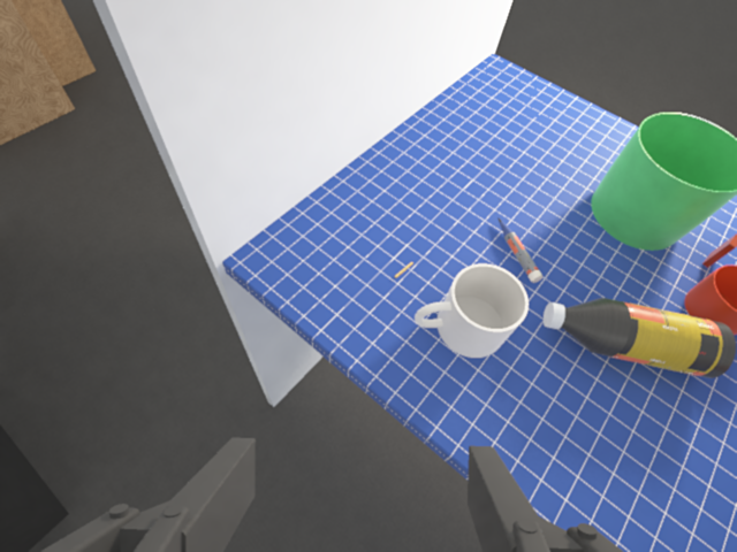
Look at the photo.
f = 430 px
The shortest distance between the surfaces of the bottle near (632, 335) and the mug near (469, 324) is 42 mm.
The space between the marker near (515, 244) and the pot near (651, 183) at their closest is 143 mm.
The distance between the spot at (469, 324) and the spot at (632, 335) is 190 mm.
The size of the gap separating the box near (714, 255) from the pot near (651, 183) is 42 mm.
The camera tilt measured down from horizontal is 58°.
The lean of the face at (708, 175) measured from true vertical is 2°.
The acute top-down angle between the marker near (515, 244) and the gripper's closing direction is 68°.
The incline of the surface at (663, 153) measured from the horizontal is 88°.
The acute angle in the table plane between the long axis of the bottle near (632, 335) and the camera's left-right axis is 12°.
